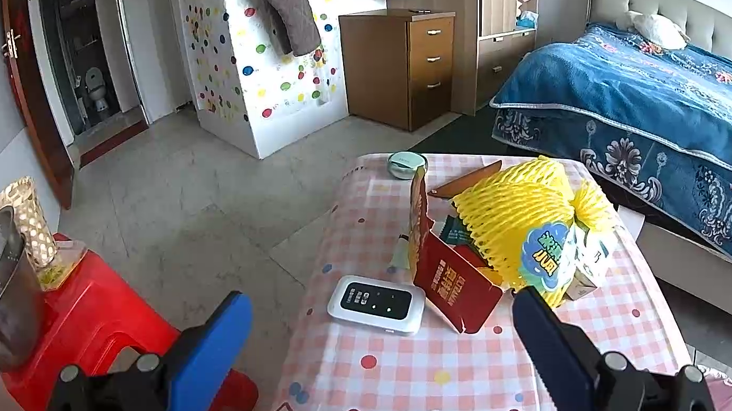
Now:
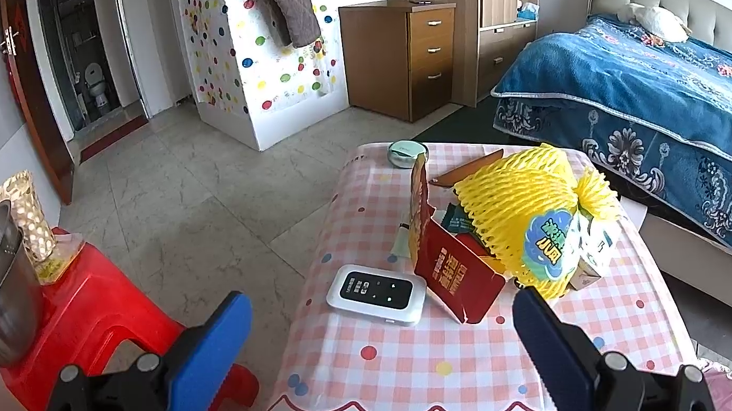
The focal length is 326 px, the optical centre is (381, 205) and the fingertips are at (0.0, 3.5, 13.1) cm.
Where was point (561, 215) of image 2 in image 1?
[557, 228]
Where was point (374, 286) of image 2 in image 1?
[374, 297]
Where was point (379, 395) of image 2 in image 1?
[379, 404]
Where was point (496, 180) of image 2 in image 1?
[494, 194]
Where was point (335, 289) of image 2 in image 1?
[335, 300]
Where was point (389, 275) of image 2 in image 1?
[388, 286]
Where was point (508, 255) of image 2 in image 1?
[505, 266]
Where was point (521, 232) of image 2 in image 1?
[518, 244]
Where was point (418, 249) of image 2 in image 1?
[417, 260]
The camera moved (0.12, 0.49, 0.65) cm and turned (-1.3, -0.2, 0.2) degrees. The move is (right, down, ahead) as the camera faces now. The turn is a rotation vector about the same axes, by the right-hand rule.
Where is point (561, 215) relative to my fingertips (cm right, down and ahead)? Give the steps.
In image 1: (557, 228)
Lens distortion: too large to triangulate
Estimated depth ≈ 26.4 cm
Right of the camera ≈ 16.4 cm
Down from the camera ≈ 0.9 cm
From the fingertips = (right, down, depth) − fingertips = (16.4, 0.9, 26.4) − (0.0, 3.5, 13.1) = (16.4, -2.6, 13.3) cm
Between the fingers? no
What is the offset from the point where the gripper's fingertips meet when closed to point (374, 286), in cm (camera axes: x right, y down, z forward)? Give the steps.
In image 1: (374, 297)
Lens distortion: small
With the camera's turn undone = (374, 297) rotated by (1.3, 0.2, -0.2) degrees = (375, 289)
Parallax in y = 289 − 286 = 3 px, too small to triangulate
Estimated depth ≈ 32.4 cm
Right of the camera ≈ -0.7 cm
Down from the camera ≈ 8.3 cm
From the fingertips = (right, down, depth) − fingertips = (-0.7, 8.3, 32.4) − (0.0, 3.5, 13.1) = (-0.7, 4.8, 19.3) cm
Between the fingers? no
